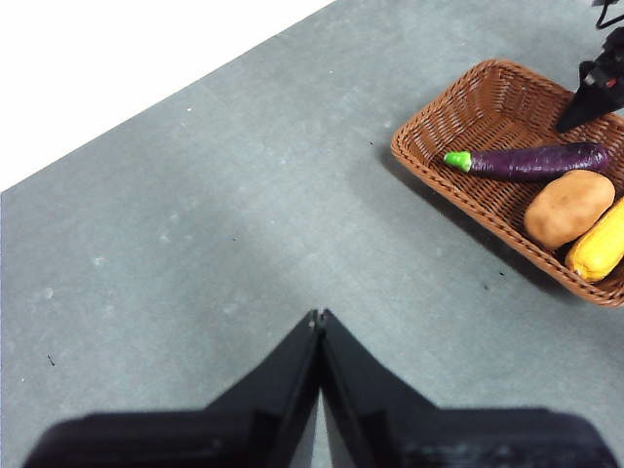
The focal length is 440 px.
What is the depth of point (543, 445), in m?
0.052
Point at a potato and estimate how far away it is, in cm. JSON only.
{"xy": [568, 208], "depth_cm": 46.9}
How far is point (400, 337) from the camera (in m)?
0.463
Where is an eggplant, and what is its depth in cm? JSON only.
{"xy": [536, 161], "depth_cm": 52.4}
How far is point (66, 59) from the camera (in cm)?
57.3
